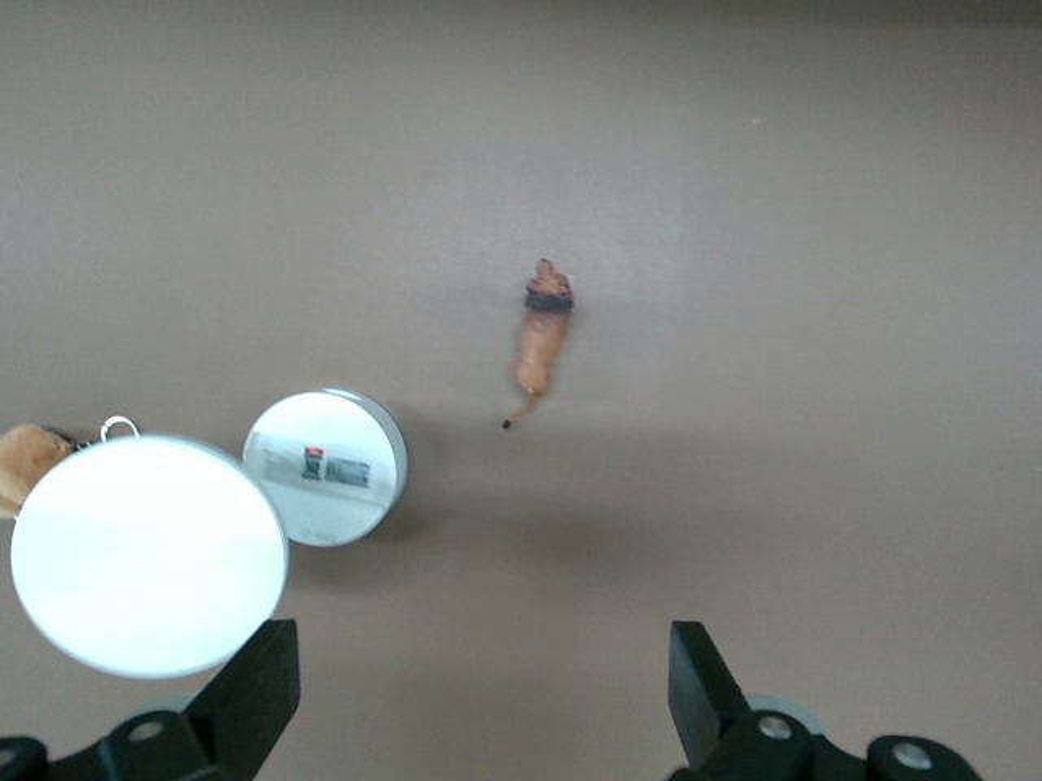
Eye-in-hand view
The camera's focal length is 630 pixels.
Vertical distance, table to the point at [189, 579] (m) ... 0.218
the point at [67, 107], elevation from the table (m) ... 0.000
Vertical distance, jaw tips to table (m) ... 0.338
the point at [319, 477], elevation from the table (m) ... 0.030
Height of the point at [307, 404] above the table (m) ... 0.037
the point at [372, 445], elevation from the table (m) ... 0.032
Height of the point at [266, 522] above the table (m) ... 0.213
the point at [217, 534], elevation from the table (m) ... 0.216
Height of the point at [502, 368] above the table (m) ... 0.000
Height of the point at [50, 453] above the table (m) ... 0.026
